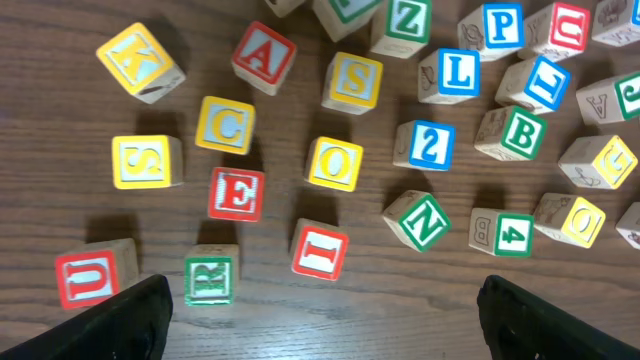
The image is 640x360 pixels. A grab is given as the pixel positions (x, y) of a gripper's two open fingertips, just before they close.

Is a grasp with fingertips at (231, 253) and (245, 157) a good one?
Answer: No

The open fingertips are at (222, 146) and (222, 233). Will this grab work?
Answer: No

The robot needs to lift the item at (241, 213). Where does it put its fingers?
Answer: [[198, 187], [279, 195]]

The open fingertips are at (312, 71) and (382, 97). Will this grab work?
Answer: Yes

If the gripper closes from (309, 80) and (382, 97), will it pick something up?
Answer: Yes

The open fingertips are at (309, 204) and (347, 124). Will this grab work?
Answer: Yes

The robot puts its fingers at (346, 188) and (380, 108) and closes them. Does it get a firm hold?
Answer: No

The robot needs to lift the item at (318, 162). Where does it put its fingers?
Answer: [[292, 155], [364, 173]]

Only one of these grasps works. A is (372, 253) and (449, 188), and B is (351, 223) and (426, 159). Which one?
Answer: A

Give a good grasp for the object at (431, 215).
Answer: [[382, 241], [436, 194]]

